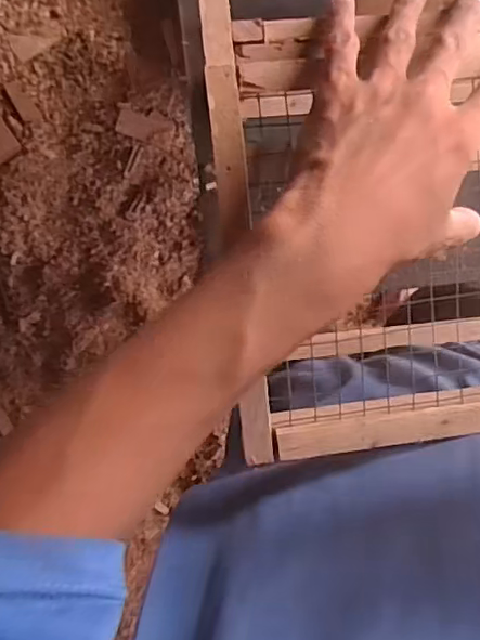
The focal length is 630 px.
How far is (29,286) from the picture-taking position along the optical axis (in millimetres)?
1342

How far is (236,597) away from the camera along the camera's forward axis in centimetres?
30.8

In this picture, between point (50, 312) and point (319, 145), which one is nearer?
point (319, 145)

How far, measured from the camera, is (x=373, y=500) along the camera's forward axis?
0.342 m

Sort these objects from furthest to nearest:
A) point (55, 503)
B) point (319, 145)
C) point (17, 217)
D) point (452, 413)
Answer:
point (17, 217), point (452, 413), point (319, 145), point (55, 503)

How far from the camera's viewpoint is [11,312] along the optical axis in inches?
52.43

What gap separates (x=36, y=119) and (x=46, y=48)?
145mm

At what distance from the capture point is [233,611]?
0.980 feet

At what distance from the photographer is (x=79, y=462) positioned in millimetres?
251

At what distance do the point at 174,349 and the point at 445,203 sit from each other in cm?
14.0

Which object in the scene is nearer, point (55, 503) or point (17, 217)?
point (55, 503)

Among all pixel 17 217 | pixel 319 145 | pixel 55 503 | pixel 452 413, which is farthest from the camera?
pixel 17 217

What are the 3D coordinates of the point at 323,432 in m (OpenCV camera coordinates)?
(0.049, 0.065, 0.370)

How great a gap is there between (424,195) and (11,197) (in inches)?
46.29

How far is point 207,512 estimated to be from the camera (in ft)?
1.414

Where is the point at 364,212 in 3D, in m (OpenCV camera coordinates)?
(0.053, -0.045, 0.262)

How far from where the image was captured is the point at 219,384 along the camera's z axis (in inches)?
10.04

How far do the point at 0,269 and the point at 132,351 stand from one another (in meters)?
1.142

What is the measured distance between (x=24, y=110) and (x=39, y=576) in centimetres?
120.8

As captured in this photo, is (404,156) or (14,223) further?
(14,223)

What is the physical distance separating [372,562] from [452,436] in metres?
0.109

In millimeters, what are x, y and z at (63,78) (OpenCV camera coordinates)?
(-352, -488, 1287)

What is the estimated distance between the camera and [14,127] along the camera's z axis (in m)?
1.279
